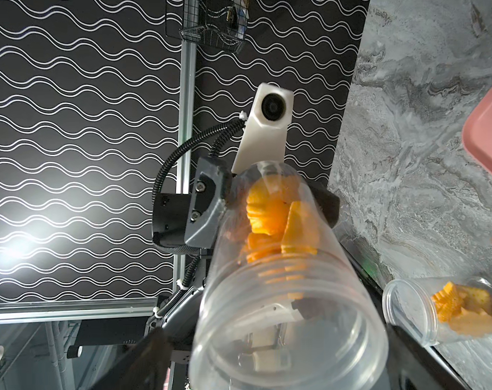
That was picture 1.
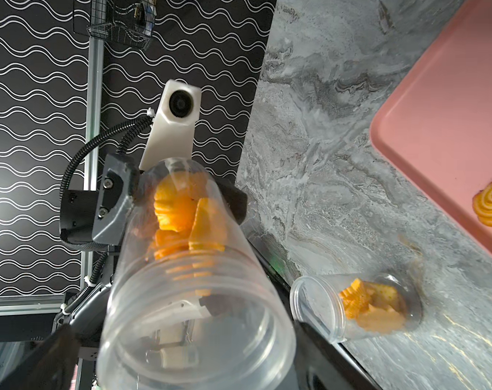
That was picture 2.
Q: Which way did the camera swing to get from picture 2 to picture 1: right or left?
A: left
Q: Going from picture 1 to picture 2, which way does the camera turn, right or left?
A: right
